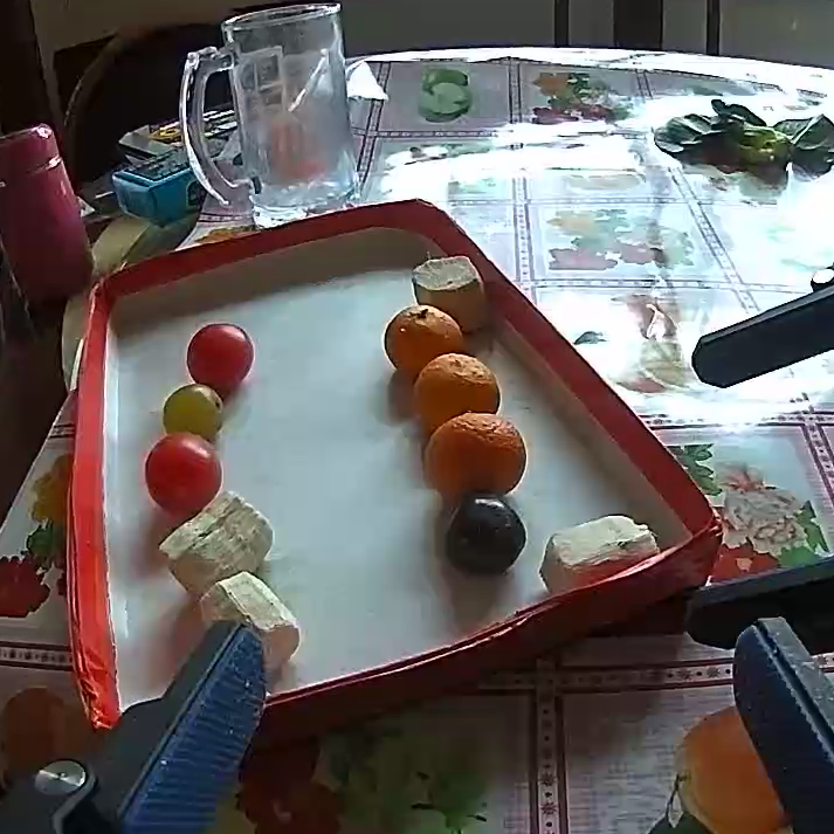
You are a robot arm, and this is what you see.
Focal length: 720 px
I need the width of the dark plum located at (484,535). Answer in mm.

28

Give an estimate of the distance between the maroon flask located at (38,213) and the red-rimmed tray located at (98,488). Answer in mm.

314

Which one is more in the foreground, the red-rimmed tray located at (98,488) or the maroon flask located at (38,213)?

red-rimmed tray

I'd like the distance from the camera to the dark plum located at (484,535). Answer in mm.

239

